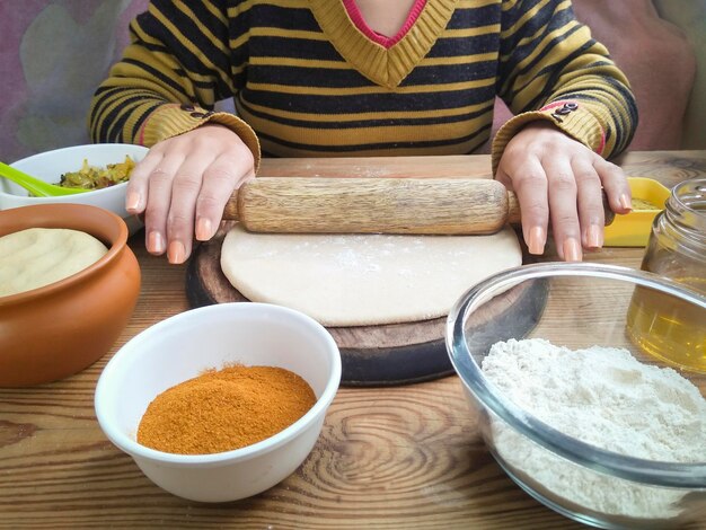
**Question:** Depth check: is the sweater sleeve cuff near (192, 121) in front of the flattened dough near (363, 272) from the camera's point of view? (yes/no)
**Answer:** No

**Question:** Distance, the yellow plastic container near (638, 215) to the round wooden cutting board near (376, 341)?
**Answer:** About 0.244 m, straight-line.

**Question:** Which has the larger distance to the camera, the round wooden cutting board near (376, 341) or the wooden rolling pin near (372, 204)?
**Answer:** It's the wooden rolling pin.

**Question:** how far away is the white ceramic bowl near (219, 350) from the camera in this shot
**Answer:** Roughly 0.493 m.

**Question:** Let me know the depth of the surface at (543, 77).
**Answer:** Roughly 0.811 m.

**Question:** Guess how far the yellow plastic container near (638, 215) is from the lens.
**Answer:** Looks like 0.617 m.

